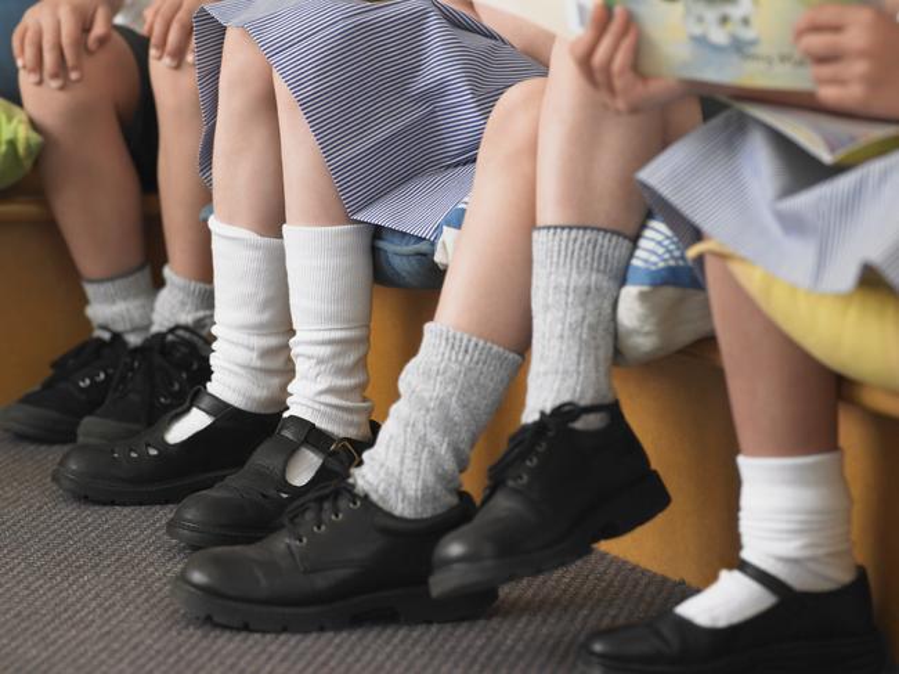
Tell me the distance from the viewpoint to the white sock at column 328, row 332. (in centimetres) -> 160.7 cm
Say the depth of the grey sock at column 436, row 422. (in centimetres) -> 140.7 cm
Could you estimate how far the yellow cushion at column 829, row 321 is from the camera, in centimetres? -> 124.3 cm
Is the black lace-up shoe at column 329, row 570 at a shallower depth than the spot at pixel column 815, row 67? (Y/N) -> N
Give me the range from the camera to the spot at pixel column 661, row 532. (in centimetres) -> 155.4 cm
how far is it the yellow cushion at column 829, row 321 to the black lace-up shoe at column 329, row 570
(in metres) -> 0.398 m
